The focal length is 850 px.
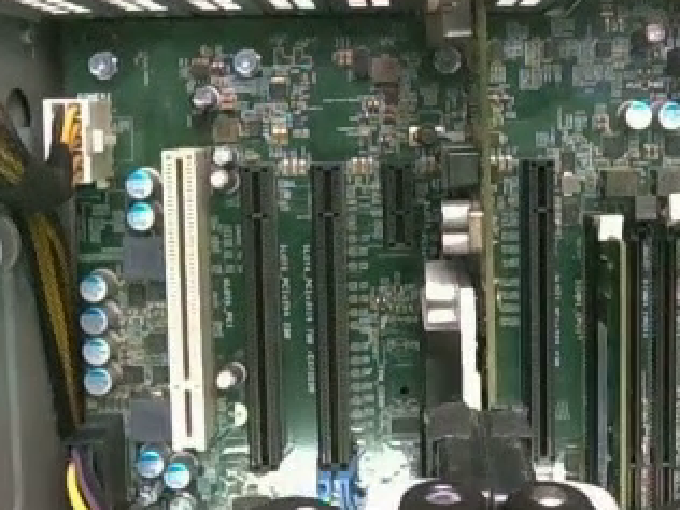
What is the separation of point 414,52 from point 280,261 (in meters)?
0.073

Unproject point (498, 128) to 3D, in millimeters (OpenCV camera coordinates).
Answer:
(47, -38, 247)

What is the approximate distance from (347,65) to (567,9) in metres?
0.067

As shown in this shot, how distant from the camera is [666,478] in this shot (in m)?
0.257

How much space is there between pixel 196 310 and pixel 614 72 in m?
0.140

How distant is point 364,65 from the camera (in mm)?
246

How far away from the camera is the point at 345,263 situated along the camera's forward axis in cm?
25.4

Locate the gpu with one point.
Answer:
[478,186]

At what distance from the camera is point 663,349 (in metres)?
0.250

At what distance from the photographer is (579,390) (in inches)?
10.05

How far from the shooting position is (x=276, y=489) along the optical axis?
26.6 centimetres

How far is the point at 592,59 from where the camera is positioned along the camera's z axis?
24.1cm

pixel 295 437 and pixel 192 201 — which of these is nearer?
pixel 192 201

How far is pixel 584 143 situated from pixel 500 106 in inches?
1.08

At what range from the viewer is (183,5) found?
0.740ft

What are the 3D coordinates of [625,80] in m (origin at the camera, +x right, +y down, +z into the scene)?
(0.085, -0.052, 0.242)
